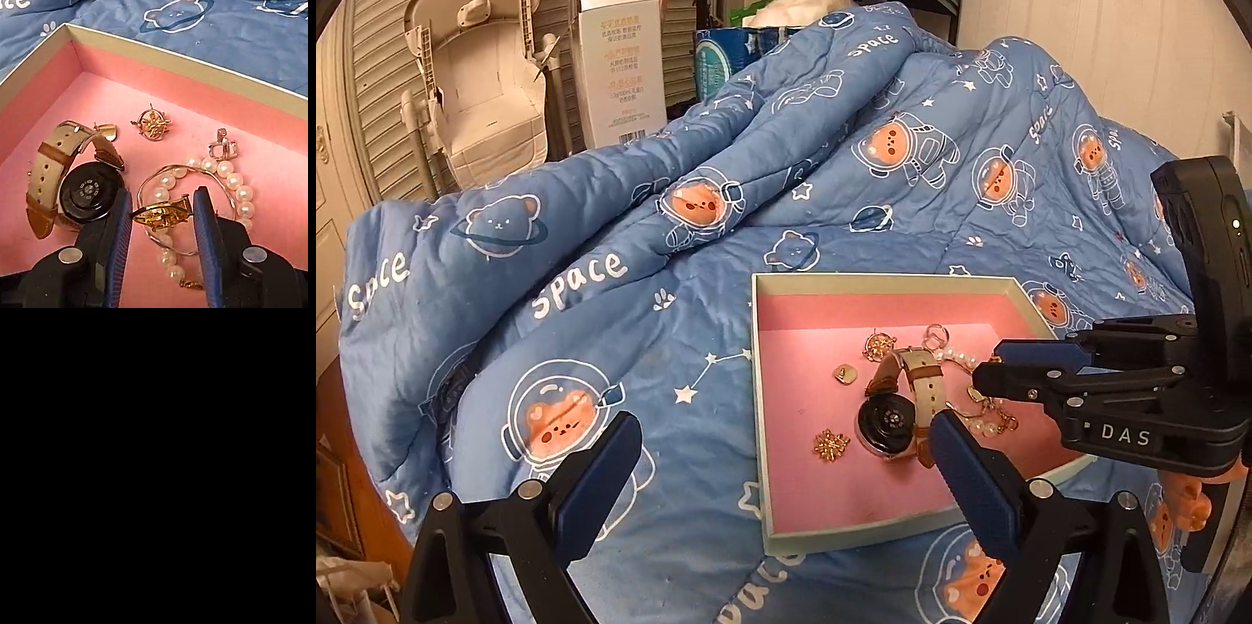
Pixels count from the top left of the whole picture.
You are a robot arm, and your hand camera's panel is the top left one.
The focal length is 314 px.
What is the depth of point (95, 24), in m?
0.272
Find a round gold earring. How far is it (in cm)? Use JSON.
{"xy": [152, 123], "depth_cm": 19.7}
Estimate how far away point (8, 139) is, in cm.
19.7
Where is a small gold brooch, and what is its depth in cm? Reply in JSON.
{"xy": [164, 214], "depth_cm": 13.9}
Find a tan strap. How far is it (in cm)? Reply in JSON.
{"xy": [52, 172], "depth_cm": 13.0}
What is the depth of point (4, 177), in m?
0.193
